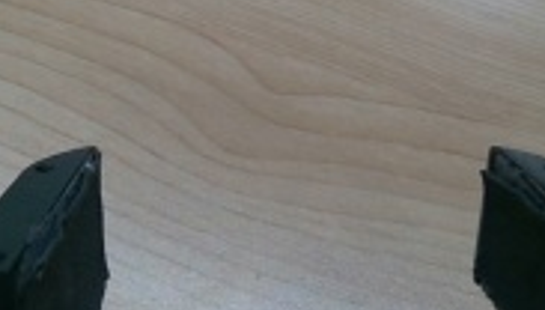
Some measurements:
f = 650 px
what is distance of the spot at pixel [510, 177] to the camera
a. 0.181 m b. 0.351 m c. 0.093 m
c.
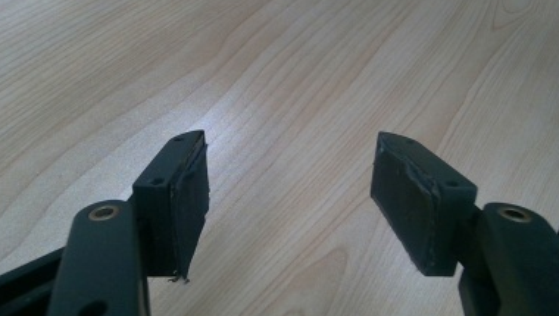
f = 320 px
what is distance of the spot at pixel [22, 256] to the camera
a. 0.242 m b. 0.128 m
b.
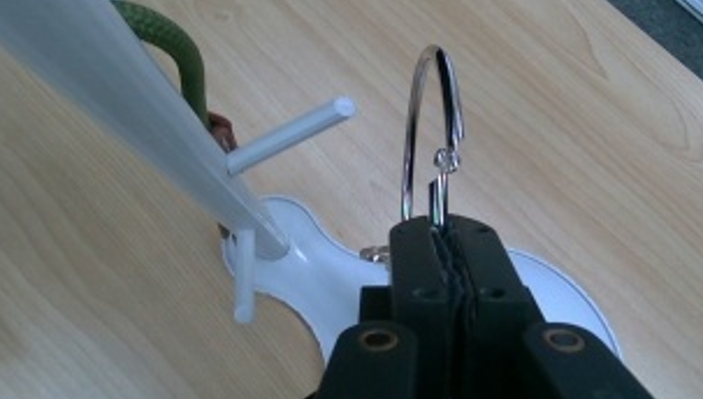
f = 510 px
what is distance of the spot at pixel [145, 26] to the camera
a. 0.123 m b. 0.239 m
a.
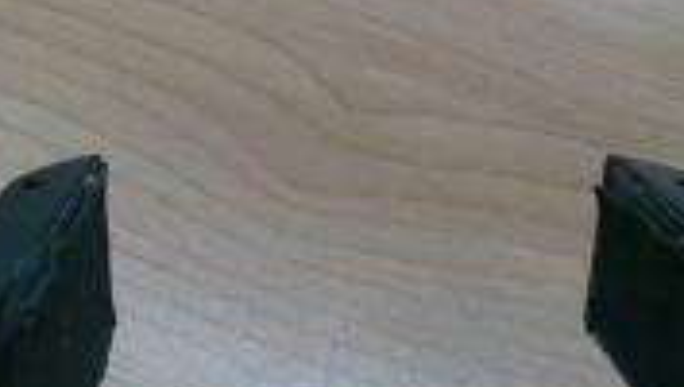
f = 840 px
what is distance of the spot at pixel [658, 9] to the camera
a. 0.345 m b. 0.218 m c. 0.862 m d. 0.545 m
b.
